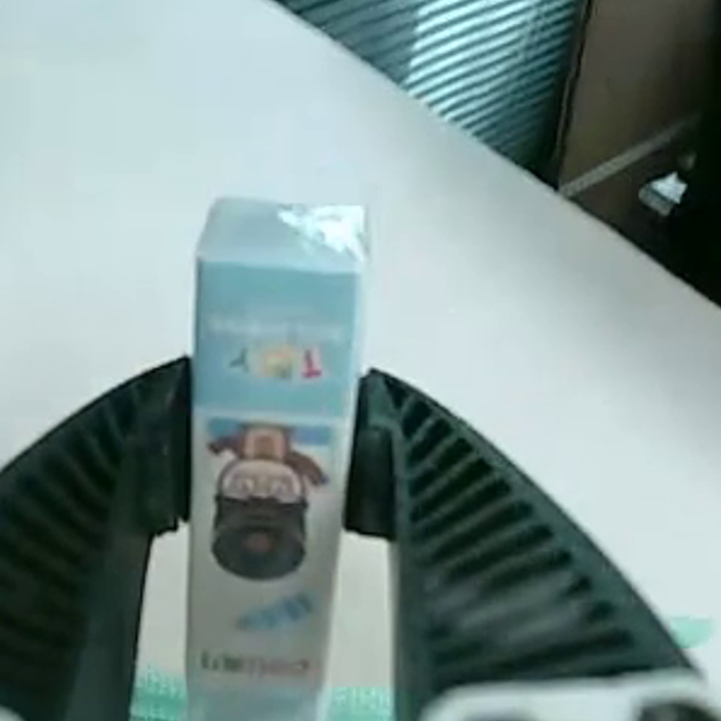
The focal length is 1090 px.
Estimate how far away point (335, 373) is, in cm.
12.2
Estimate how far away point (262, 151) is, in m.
0.624
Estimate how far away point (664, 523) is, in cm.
46.1
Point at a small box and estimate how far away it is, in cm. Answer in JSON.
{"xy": [277, 296], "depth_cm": 11.8}
